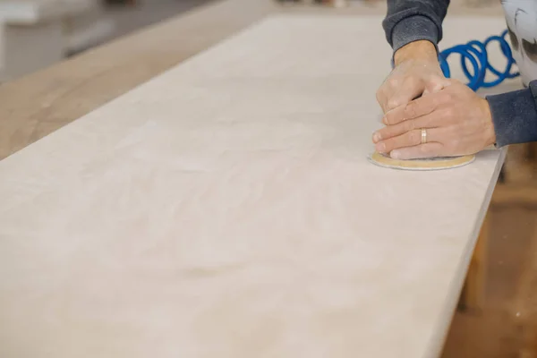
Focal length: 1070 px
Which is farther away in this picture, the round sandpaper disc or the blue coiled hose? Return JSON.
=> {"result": "blue coiled hose"}
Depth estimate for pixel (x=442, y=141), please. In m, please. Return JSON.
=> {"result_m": 1.53}
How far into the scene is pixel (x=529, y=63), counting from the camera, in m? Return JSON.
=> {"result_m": 1.69}
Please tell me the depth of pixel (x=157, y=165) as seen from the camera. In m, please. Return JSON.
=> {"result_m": 1.56}
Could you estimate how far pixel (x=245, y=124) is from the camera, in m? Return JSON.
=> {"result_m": 1.74}
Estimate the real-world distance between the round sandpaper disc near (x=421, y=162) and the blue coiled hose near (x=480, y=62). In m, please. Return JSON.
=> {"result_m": 0.44}
